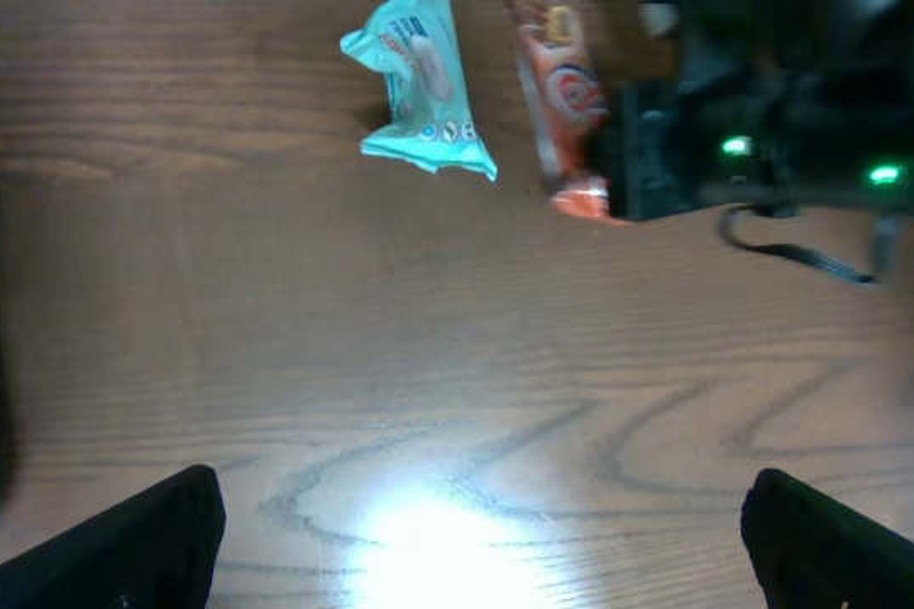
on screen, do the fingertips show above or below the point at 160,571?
above
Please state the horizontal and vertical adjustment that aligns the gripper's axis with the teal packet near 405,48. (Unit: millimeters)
left 43 and up 67
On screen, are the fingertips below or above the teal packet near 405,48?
below
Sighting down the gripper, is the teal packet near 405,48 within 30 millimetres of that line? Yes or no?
no
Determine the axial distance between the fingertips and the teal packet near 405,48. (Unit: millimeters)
280
